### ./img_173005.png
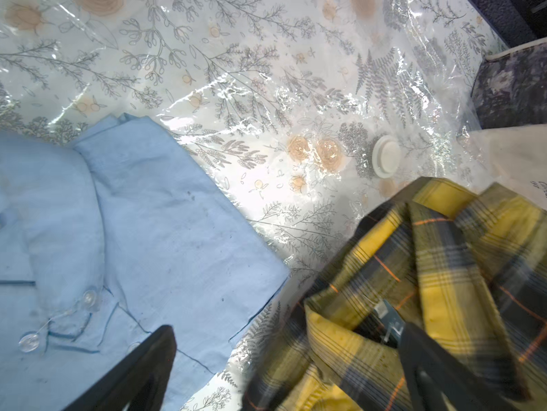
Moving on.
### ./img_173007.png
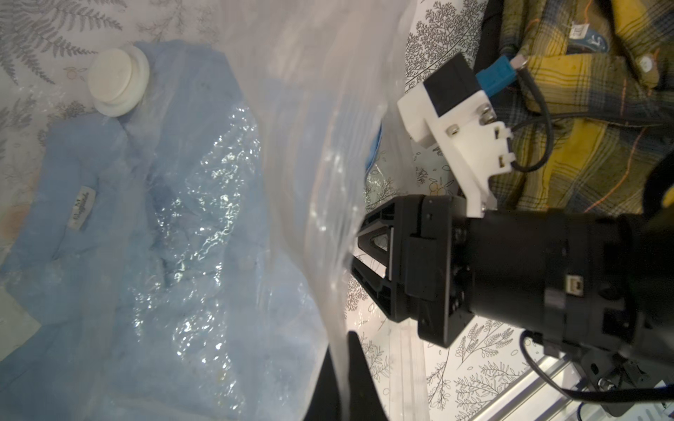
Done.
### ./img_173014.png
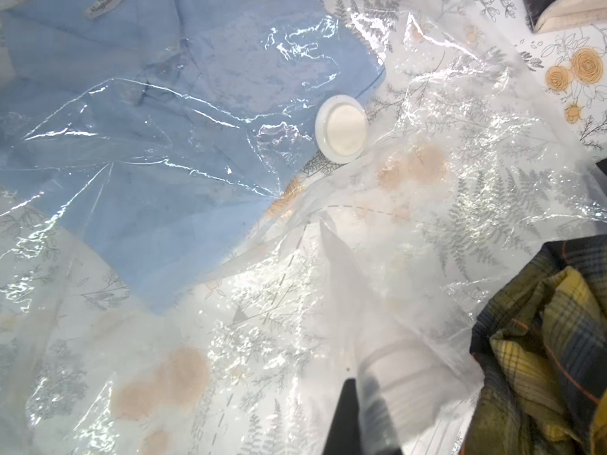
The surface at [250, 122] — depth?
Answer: 29.8 centimeters
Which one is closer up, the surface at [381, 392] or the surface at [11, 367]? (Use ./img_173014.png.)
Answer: The surface at [381, 392]
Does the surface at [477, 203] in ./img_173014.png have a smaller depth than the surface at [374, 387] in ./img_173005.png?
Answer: No
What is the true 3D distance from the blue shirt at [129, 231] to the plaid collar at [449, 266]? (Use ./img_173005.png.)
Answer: 27.5 centimeters
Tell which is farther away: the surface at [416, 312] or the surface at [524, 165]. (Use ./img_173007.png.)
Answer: The surface at [524, 165]
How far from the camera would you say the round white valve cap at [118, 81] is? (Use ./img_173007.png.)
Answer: 19.1 centimeters
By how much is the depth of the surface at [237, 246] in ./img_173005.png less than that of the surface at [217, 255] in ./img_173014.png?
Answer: 3.9 centimeters
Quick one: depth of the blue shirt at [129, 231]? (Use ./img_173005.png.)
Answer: 21.9 centimeters
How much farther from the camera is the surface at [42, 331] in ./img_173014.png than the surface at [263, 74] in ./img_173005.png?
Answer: 4.2 centimeters
